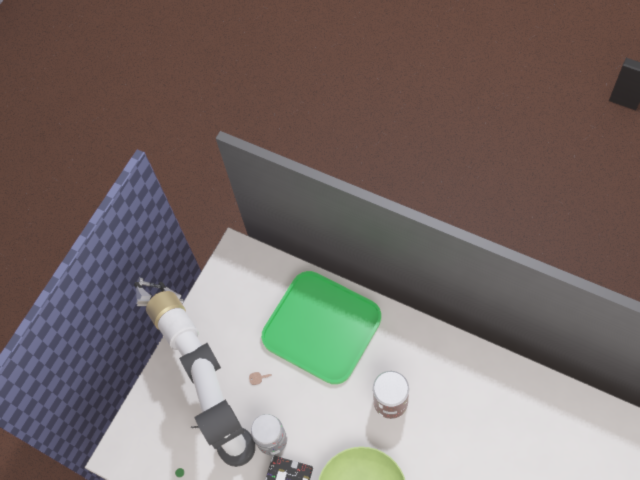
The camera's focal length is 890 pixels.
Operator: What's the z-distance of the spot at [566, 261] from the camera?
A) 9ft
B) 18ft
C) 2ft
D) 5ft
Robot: A)
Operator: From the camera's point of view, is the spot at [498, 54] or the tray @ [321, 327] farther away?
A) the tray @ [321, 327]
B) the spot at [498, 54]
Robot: B)
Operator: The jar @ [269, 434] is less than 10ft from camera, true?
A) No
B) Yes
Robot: B)
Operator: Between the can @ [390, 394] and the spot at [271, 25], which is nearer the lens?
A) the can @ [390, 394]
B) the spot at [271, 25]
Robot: A)
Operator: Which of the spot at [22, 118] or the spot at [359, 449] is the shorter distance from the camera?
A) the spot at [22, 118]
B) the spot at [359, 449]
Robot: B)
